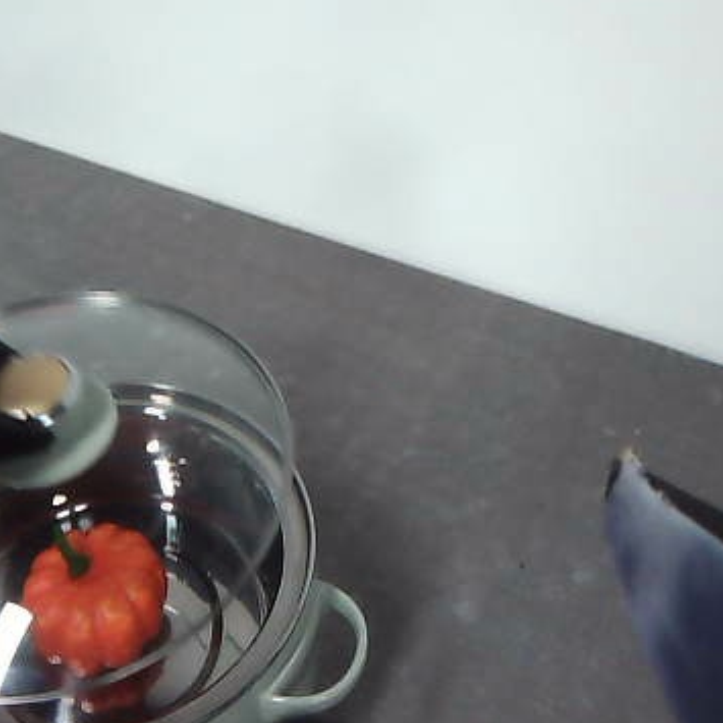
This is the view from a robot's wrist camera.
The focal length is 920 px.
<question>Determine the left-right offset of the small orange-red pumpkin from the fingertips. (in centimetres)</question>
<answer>It comes to 10.4 centimetres left.</answer>
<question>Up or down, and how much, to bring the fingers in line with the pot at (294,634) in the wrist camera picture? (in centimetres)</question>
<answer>Around 24.6 centimetres down, I think.</answer>
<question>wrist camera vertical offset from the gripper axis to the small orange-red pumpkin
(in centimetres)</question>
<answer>Nudge it 25.3 centimetres down.</answer>
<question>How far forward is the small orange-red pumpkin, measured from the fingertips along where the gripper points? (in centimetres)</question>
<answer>Roughly 29.1 centimetres ahead of the tips.</answer>
